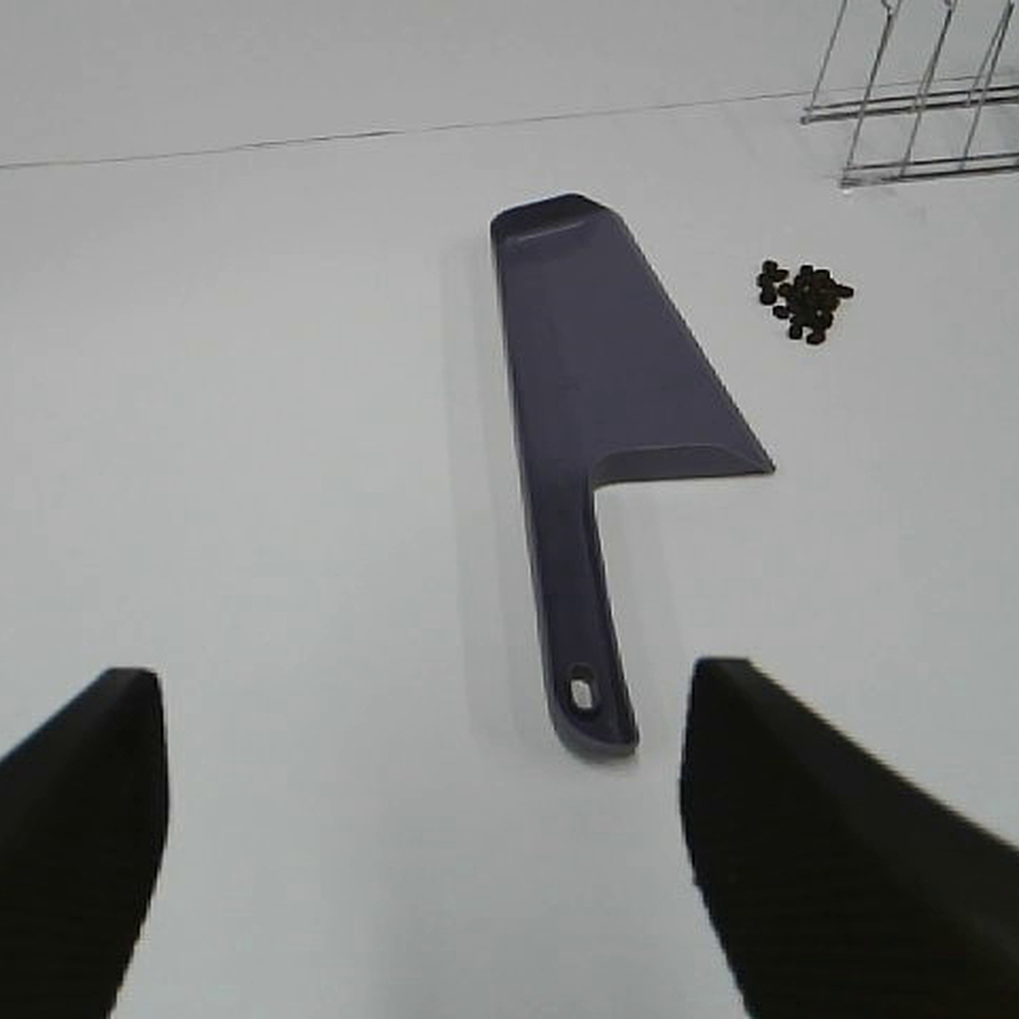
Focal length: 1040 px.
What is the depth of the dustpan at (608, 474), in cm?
40.9
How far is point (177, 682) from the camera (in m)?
0.366
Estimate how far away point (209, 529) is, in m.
0.408
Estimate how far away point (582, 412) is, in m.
0.432
